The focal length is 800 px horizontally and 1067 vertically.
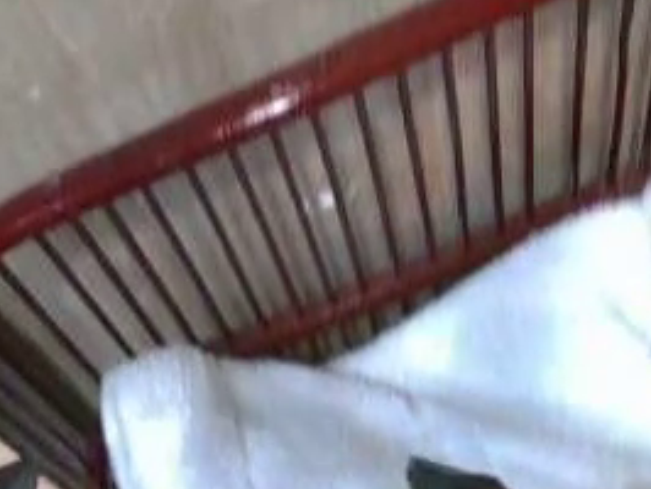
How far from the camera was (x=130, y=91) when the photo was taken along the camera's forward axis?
333 millimetres

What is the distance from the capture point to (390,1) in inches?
13.24

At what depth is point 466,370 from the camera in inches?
14.81

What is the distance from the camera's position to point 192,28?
1.048 feet

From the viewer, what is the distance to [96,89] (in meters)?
0.329

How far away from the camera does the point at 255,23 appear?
1.070ft

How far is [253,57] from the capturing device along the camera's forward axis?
13.26 inches

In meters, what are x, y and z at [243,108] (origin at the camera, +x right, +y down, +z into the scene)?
(-0.035, -0.043, 0.336)

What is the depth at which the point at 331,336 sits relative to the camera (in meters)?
0.443

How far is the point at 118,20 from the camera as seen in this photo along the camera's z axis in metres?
0.310
